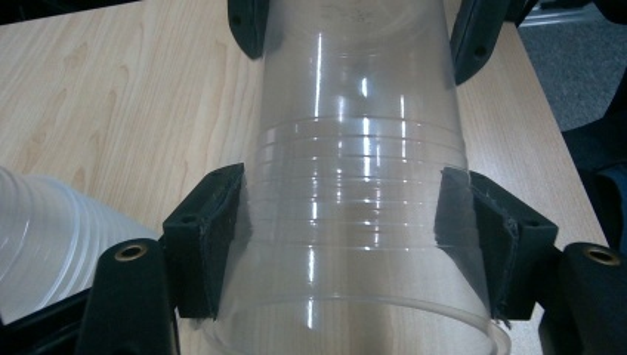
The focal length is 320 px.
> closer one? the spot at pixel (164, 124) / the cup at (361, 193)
the cup at (361, 193)
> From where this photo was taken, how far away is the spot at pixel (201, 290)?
73 mm
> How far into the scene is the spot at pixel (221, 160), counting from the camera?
237 mm
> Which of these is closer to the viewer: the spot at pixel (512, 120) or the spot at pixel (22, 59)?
the spot at pixel (512, 120)
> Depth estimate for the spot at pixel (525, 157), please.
198 mm
